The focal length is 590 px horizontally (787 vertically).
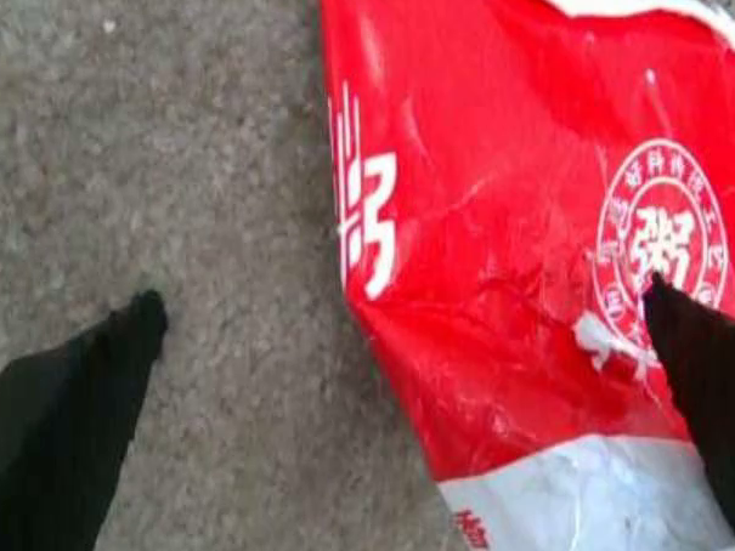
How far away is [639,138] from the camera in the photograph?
15.0cm

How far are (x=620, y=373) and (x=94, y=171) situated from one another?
0.115m

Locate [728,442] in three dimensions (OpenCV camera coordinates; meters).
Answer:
(0.062, 0.022, 0.101)

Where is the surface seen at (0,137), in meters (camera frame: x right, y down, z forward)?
(-0.070, -0.020, 0.113)

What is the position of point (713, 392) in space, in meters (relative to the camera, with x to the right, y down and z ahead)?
(0.062, 0.016, 0.106)

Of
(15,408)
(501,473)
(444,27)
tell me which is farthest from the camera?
(444,27)

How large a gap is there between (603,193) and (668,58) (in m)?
0.035

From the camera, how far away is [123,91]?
0.398ft

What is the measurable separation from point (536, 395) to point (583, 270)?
3.4cm

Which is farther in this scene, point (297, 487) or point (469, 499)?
point (297, 487)

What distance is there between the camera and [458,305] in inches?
5.09

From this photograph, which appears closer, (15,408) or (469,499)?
(15,408)

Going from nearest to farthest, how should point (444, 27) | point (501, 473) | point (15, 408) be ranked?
1. point (15, 408)
2. point (501, 473)
3. point (444, 27)

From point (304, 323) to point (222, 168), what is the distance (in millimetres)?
32

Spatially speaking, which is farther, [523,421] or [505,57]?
[505,57]

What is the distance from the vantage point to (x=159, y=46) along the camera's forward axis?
12.3 cm

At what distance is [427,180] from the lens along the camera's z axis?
0.127m

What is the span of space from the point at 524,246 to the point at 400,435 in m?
0.046

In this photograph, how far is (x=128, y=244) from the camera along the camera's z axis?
0.401 ft

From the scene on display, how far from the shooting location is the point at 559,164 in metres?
0.141

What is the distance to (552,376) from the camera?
12.3cm

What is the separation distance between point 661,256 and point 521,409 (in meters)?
0.061

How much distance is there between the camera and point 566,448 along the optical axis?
0.111 metres
